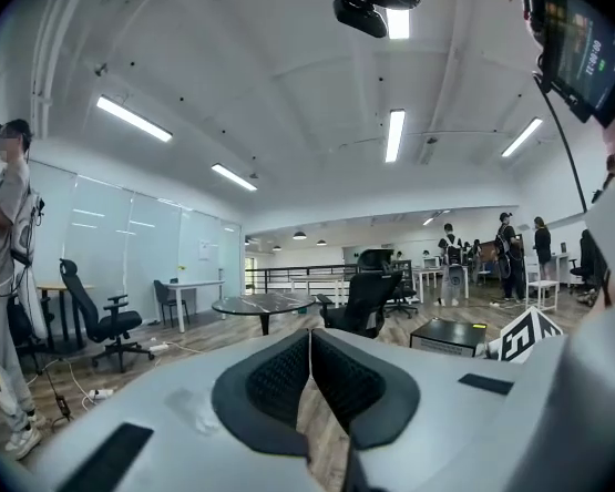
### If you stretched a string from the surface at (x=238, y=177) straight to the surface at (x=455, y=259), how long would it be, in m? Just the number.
4.52

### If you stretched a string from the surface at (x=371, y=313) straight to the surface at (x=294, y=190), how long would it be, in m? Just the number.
4.12

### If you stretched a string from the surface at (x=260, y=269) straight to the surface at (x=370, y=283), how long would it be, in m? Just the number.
4.36

